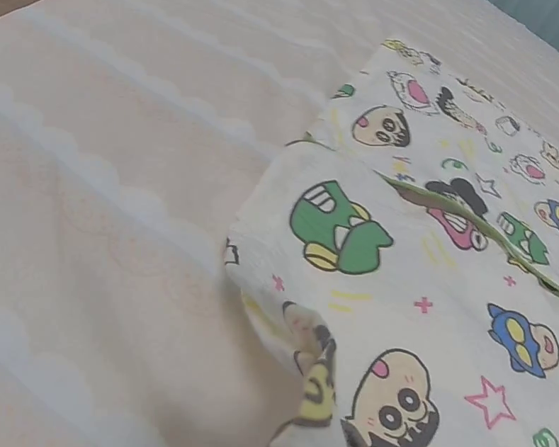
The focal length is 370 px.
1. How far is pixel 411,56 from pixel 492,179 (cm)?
17.4
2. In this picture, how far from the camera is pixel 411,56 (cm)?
35.3
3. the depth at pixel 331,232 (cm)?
16.8
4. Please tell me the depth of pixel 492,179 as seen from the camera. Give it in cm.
25.7
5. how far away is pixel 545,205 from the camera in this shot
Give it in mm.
263
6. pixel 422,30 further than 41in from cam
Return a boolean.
false
